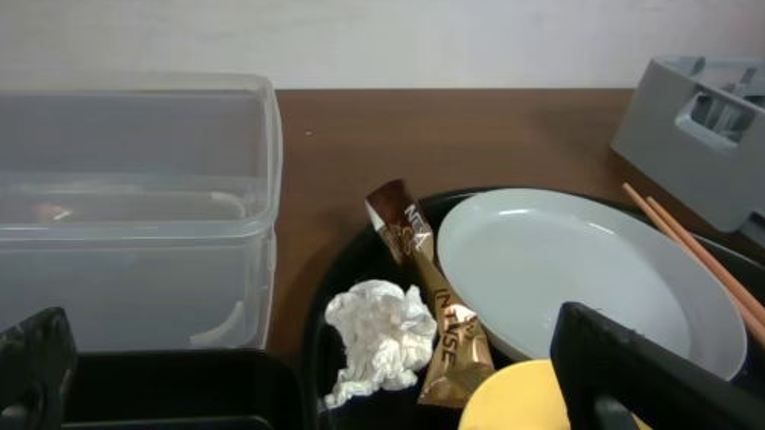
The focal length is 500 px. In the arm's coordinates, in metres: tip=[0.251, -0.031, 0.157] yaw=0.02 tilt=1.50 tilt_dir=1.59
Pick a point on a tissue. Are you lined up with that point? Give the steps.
Tissue: pixel (379, 330)
Spot straight below the gripper: below the picture
Error right in the picture ≈ 0.045 m
Error up in the picture ≈ 0.126 m
Picture right, in the arm's axes = (cos(yaw), sin(yaw)) = (cos(0.02), sin(0.02)) = (1.000, 0.020)
Picture up, in the arm's axes = (-sin(yaw), cos(yaw)) = (-0.020, 1.000)
Move = error right × picture right + error up × picture up = 0.045 × (1.000, 0.020) + 0.126 × (-0.020, 1.000) = (0.042, 0.127) m
Target = tip + move = (0.251, -0.031) + (0.042, 0.127) = (0.293, 0.096) m
Distance to move = √(0.042² + 0.127²) = 0.134 m
Lined up (within 0.02 m)? 0.134 ≥ 0.02, so no
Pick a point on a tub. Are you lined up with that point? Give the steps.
Tub: pixel (58, 201)
Spot straight below the gripper: below the picture
Error right in the picture ≈ -0.201 m
Error up in the picture ≈ 0.260 m
Picture right, in the arm's axes = (cos(yaw), sin(yaw)) = (cos(0.02), sin(0.02)) = (1.000, 0.020)
Picture up, in the arm's axes = (-sin(yaw), cos(yaw)) = (-0.020, 1.000)
Move = error right × picture right + error up × picture up = -0.201 × (1.000, 0.020) + 0.260 × (-0.020, 1.000) = (-0.206, 0.256) m
Target = tip + move = (0.251, -0.031) + (-0.206, 0.256) = (0.045, 0.225) m
Distance to move = √((-0.206)² + 0.256²) = 0.329 m
Lined up (within 0.02 m)? 0.329 ≥ 0.02, so no
